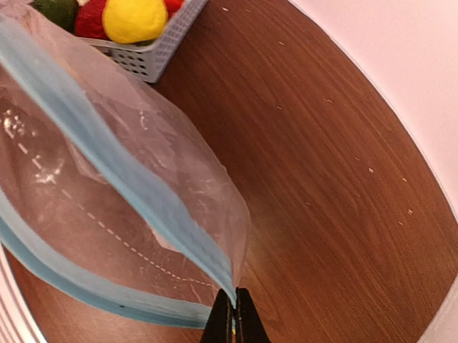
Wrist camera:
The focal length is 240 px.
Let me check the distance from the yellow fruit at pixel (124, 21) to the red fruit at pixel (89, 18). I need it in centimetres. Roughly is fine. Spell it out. nine centimetres
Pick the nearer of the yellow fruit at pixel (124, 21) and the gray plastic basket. the yellow fruit
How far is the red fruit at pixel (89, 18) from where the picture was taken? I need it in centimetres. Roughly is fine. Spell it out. twenty-three centimetres
